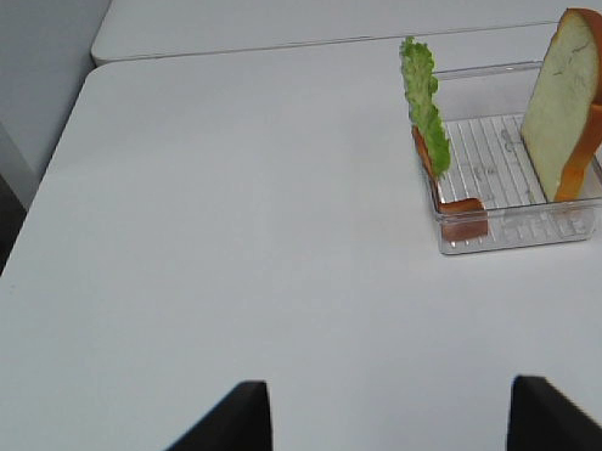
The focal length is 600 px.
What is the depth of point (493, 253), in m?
0.475
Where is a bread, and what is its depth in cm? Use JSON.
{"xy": [566, 122], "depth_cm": 46.4}
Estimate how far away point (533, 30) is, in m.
0.692
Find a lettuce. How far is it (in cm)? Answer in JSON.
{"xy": [417, 65], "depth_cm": 50.5}
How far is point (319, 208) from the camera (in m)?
0.517
